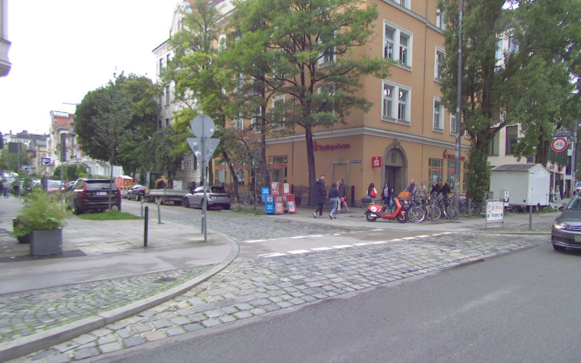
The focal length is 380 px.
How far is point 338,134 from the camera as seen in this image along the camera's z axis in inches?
1003

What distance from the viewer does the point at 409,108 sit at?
88.4 ft

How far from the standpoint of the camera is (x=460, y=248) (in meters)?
9.30

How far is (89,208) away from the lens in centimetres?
1802

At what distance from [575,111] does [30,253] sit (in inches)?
1136

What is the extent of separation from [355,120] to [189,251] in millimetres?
18518

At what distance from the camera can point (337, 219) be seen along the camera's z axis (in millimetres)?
16293

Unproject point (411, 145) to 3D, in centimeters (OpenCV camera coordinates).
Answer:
(860, -244, 2709)

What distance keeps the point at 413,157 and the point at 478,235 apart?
644 inches

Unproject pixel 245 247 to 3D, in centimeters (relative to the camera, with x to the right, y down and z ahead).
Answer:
(-101, 142, 843)

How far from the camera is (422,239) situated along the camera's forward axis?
1050 cm

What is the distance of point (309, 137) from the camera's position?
2311cm

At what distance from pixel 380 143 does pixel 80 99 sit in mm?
36362

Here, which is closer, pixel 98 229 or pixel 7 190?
pixel 98 229

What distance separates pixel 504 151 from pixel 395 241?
39622mm

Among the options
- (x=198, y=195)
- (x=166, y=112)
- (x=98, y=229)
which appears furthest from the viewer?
(x=166, y=112)

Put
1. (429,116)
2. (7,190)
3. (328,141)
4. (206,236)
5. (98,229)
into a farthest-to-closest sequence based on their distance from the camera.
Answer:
(7,190), (429,116), (328,141), (98,229), (206,236)

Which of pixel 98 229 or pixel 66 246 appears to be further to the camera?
pixel 98 229

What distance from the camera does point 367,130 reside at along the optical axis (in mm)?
23859

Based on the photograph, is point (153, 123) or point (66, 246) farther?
point (153, 123)

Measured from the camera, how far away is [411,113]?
26965 mm

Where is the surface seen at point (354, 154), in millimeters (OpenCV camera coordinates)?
(4120, -1680, 24399)

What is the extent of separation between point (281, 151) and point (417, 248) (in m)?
22.1
